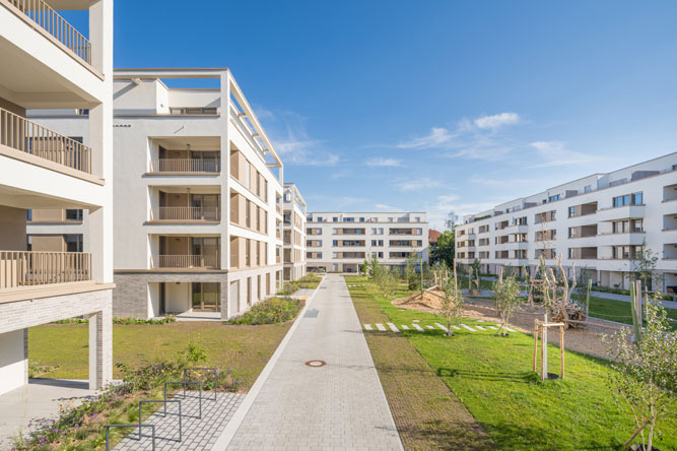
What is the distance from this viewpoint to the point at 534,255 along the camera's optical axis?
54406 mm

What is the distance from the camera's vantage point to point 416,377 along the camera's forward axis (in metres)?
10.9

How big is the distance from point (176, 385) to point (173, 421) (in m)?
2.40

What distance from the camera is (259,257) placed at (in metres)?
30.3

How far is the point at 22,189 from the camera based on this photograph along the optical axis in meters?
7.86

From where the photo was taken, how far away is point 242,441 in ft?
23.4

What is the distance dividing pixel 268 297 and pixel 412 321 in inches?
626

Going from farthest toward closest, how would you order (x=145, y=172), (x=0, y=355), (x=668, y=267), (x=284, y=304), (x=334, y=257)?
(x=334, y=257) > (x=668, y=267) > (x=284, y=304) > (x=145, y=172) > (x=0, y=355)

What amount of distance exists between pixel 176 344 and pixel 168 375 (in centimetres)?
518

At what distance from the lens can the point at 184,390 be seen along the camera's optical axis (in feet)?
31.2

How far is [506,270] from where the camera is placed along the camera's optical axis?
169ft

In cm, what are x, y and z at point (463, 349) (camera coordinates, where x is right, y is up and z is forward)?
(520, -518, 1409)

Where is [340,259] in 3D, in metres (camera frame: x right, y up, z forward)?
(0.47, -7.91, 78.69)

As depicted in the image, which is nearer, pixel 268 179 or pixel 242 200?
pixel 242 200

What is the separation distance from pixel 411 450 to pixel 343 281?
45867mm

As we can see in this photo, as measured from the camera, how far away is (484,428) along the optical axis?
7.62m

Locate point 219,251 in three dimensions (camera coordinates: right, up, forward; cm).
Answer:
(-816, -178, 2325)

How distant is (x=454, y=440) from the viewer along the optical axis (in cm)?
710

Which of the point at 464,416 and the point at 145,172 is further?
the point at 145,172

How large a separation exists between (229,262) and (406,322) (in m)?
11.7

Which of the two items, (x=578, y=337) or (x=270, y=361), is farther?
(x=578, y=337)

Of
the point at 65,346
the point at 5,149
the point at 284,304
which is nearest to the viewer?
the point at 5,149

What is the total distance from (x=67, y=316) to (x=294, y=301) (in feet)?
61.2
